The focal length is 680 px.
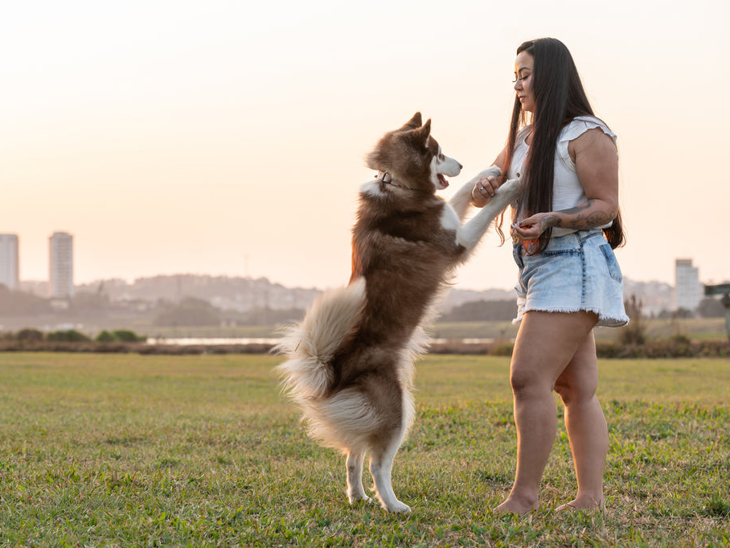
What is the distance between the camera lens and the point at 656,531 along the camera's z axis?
11.6ft

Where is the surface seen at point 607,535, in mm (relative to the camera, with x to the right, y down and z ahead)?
(1198, 1291, 3343)

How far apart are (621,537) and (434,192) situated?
231cm

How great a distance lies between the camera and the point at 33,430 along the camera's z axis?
695 centimetres

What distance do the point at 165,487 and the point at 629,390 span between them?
33.9 ft

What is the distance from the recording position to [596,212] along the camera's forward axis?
351cm

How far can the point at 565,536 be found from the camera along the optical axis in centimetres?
330

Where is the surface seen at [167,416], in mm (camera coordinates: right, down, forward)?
(-2468, 1780, 8502)

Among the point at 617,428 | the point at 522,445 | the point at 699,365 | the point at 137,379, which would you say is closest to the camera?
the point at 522,445

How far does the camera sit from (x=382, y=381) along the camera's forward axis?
3786mm

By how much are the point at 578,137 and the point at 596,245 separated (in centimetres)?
59

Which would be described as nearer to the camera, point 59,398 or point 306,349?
point 306,349

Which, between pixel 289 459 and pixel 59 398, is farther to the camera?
pixel 59 398

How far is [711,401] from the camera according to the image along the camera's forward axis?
371 inches

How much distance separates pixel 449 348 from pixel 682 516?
25178mm

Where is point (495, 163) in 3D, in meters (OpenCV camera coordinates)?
(0.84, -0.71, 4.38)

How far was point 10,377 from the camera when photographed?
15.9m

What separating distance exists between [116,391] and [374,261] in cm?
1060

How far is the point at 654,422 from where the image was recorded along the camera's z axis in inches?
269

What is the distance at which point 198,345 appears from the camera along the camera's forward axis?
106 feet

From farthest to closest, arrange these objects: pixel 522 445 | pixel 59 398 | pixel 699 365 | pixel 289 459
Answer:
1. pixel 699 365
2. pixel 59 398
3. pixel 289 459
4. pixel 522 445

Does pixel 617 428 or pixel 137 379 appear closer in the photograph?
pixel 617 428

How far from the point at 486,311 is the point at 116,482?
230 feet
